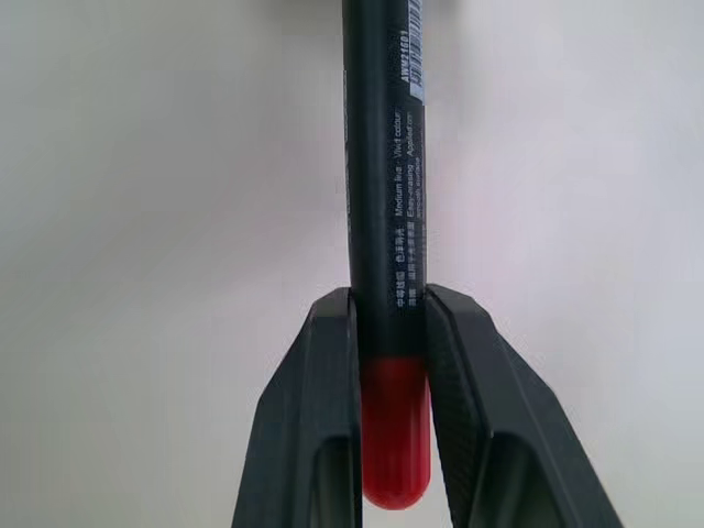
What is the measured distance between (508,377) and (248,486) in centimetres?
3.9

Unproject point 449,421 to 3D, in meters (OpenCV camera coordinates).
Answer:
(0.017, 0.026, 0.071)

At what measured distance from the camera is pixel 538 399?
0.062 metres

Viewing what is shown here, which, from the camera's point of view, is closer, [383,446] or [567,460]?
[567,460]

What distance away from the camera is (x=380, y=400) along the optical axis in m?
0.087

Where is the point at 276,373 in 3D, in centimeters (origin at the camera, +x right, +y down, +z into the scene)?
(-1.1, 1.7, 6.7)

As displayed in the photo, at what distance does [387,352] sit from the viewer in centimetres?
8.6

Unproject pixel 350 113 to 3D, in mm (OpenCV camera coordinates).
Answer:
(1, -30, 87)

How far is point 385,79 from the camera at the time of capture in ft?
0.276

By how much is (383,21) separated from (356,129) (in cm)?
2.1

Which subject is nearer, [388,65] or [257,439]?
[257,439]

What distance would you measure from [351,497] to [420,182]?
0.059 metres

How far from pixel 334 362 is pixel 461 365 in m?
0.020

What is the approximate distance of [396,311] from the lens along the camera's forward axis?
86 mm

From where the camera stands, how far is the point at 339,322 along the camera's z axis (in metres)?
0.075

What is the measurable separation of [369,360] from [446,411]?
0.020 metres

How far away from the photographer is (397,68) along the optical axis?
8.5 centimetres

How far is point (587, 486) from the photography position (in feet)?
0.179

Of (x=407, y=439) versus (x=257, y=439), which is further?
(x=407, y=439)

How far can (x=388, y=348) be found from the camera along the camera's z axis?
0.086 meters
